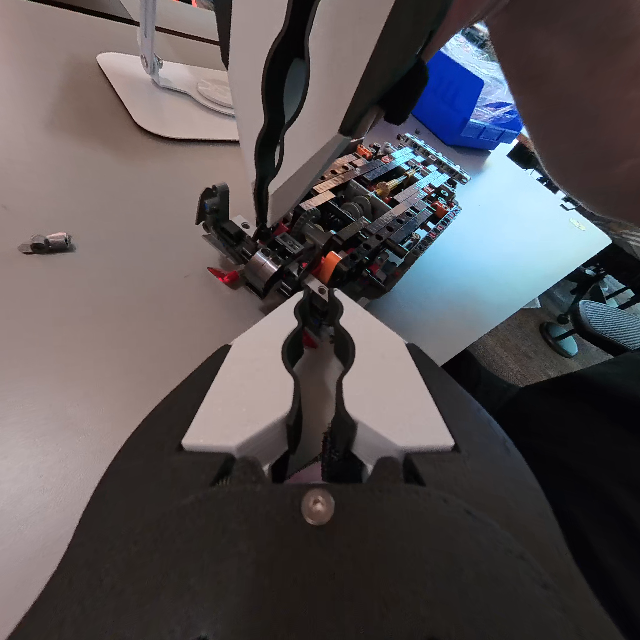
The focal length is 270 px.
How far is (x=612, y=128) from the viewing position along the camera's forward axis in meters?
0.182

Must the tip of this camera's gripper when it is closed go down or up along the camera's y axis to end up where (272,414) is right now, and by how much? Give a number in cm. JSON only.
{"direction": "down", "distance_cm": 4.0}

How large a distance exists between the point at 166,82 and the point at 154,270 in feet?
0.868

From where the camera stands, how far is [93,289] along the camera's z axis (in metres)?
0.155

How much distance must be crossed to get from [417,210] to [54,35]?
428 millimetres

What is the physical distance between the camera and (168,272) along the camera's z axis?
17.7 cm

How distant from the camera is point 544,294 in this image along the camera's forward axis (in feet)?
6.295

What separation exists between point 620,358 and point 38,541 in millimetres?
387

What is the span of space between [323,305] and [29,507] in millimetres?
145

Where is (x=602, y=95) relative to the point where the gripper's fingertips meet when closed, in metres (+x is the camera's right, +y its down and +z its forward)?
(0.178, -0.126, 0.018)

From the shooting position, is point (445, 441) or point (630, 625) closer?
point (445, 441)

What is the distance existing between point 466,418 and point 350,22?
133 millimetres

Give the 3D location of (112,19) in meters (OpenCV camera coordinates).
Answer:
(-0.285, -0.414, 0.369)

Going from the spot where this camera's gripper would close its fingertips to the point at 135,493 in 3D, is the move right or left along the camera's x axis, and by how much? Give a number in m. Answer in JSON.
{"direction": "left", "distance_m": 0.038}

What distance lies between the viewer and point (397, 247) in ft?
0.587

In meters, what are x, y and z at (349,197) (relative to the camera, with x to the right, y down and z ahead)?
(0.022, -0.094, 0.206)

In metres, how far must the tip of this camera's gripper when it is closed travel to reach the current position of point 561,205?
0.698

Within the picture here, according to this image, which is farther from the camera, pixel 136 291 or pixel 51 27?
pixel 51 27

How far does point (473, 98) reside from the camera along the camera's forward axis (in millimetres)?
466

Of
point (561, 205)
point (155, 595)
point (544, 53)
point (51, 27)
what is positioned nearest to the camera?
point (155, 595)

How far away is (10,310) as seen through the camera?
0.445 ft

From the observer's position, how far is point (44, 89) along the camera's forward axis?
9.24 inches

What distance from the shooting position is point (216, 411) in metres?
0.071

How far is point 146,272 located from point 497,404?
384mm

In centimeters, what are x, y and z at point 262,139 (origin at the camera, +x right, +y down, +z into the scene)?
(-2.7, -8.3, 12.4)

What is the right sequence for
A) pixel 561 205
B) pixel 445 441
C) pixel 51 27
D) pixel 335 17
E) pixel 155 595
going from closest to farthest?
pixel 155 595 → pixel 445 441 → pixel 335 17 → pixel 51 27 → pixel 561 205

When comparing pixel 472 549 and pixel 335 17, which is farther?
pixel 335 17
